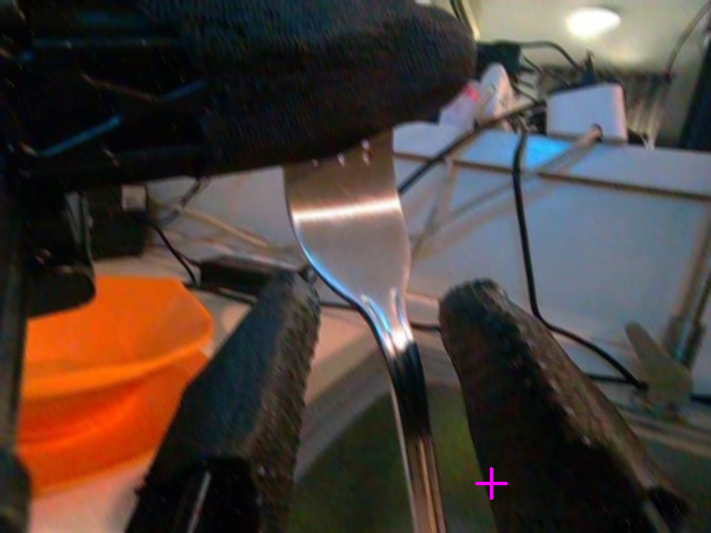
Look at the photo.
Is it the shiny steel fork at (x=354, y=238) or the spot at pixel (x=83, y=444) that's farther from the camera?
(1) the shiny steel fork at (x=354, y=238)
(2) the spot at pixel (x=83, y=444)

(2)

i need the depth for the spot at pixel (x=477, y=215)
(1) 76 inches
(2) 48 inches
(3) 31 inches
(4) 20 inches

(4)

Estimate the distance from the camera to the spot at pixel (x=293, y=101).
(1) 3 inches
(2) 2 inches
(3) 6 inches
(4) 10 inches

(1)

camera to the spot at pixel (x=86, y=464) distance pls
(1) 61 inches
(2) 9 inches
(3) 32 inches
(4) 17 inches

(2)

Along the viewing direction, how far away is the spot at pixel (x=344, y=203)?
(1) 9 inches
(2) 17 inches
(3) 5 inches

(3)

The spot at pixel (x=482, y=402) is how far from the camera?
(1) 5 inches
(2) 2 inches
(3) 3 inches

(3)

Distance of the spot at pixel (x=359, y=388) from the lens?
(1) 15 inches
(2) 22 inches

(1)

